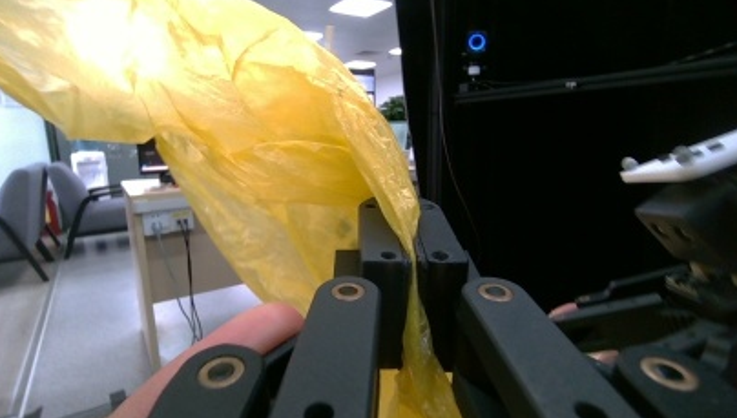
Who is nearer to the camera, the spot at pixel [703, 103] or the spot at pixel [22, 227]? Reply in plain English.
It looks like the spot at pixel [703, 103] is nearer.
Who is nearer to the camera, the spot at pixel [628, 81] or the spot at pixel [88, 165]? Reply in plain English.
It looks like the spot at pixel [628, 81] is nearer.
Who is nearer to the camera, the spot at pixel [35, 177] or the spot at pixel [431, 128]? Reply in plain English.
It looks like the spot at pixel [431, 128] is nearer.
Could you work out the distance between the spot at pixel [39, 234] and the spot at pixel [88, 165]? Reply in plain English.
About 1.3 m apart.
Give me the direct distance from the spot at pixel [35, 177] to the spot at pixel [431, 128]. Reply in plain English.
My estimate is 2.7 m.
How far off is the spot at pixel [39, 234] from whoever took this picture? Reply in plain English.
The spot at pixel [39, 234] sits about 2.8 m away.
